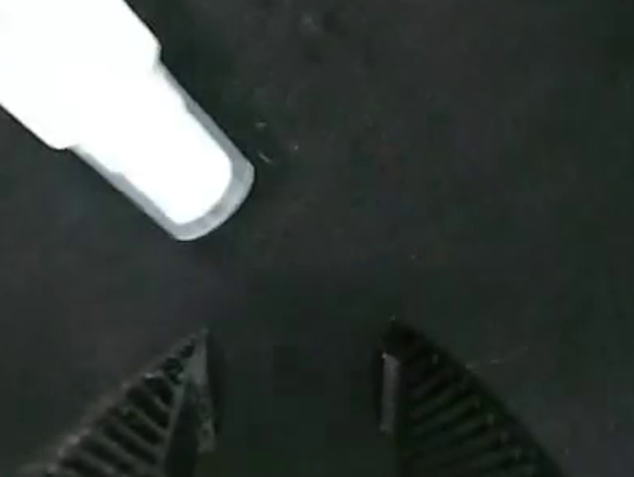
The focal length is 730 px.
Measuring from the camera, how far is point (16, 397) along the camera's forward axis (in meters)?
0.14

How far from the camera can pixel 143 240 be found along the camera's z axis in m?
0.13

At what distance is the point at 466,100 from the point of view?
13.1 cm

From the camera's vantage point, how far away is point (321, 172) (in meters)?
0.13

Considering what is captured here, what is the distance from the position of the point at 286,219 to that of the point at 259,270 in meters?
0.01

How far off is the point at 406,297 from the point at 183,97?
5.9 cm

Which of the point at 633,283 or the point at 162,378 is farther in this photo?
the point at 633,283

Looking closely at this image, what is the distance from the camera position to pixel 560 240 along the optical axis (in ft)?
0.48

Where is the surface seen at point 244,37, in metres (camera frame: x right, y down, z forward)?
(-0.012, -0.033, 0.120)

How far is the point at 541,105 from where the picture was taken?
0.13m

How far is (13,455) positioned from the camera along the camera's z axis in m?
0.14

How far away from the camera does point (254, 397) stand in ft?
0.49

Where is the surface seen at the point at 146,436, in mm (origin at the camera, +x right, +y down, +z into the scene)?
(-24, 28, 102)

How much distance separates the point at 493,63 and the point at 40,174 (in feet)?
0.26

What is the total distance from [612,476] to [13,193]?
0.15 metres

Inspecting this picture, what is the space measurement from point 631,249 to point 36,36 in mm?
118

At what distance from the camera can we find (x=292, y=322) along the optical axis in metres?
0.14

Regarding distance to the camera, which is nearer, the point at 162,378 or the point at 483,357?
the point at 162,378

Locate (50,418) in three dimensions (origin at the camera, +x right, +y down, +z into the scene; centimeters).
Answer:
(-5.3, 3.6, 14.3)
